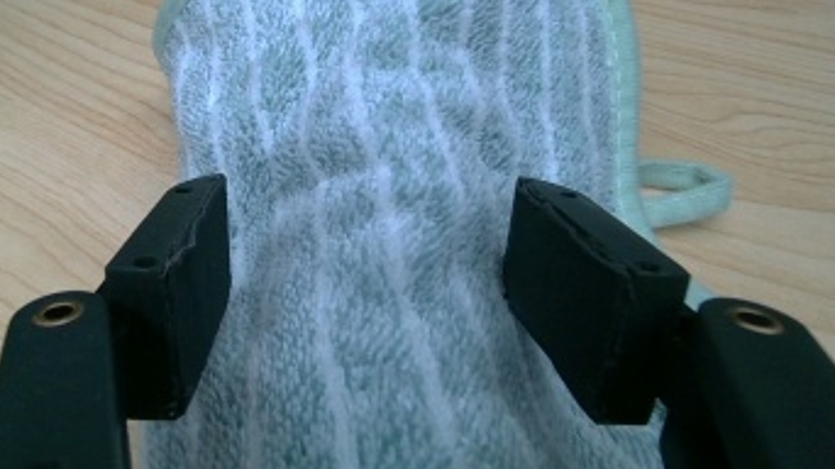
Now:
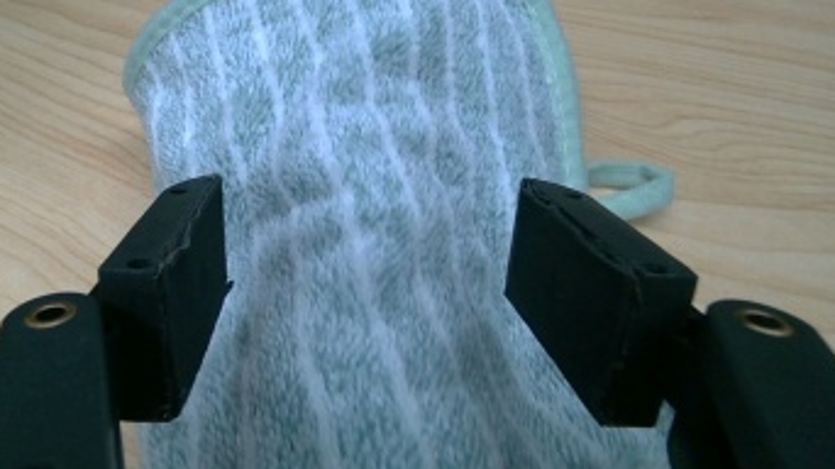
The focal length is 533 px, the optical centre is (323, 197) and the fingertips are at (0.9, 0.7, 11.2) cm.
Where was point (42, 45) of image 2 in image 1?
[57, 9]
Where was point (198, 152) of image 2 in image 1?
[222, 117]
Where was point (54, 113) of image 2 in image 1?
[66, 80]
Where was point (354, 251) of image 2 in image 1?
[387, 231]
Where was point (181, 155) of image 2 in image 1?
[204, 119]
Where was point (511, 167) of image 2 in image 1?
[560, 155]
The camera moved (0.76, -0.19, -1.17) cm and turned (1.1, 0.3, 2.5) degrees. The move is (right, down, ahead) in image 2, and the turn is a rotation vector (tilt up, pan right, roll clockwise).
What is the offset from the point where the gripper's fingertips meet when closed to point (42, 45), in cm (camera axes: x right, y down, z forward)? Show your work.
Match in image 1: (57, 9)
Lens distortion: small
Without the rotation = (57, 9) rotated by (-1.1, -0.3, -2.5) degrees = (48, 32)
Shift in y = 32 - 45 = -13 px
Pixels from centre = 32 - 197 = -165 px
Depth = (focal length · move down - pixels from centre · move ahead) / shift = (533 · (-0.19) - (-165) · (-1.17)) / (-13) = (-101.27 - 193.05) / (-13) = -294.32 / (-13) = 22.6 cm
Right of the camera = (x - centre x) · depth / focal length = (42 - 323) · 22.6 / 533 = -11.9 cm
Down from the camera = (y - centre y) · depth / focal length = (45 - 197) · 22.6 / 533 = -6.4 cm
Offset = (right, down, depth) - fingertips = (-11.9, -6.4, 22.6) - (0.9, 0.7, 11.2) = (-12.8, -7.1, 11.4) cm
Is that point where the fingertips would close? no
